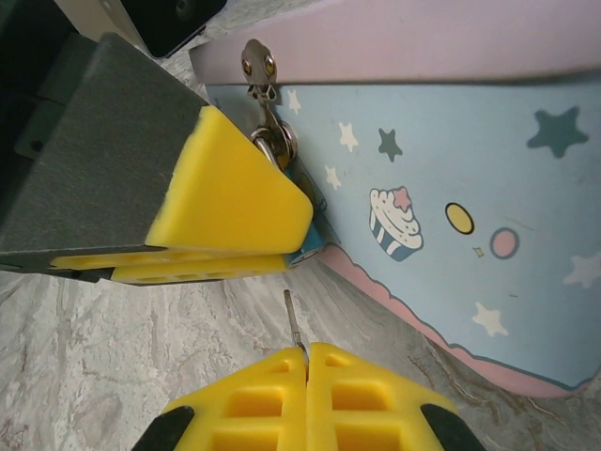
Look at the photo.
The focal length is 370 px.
### Give the depth of the spot at column 112, row 227 relative to the camera. Measure in millimetres.
68

### Give the depth of the spot at column 18, row 419 relative to the camera. Measure in millimetres.
248

### Give the depth of the spot at column 544, row 429 relative to the camera. Measure in millimetres.
132

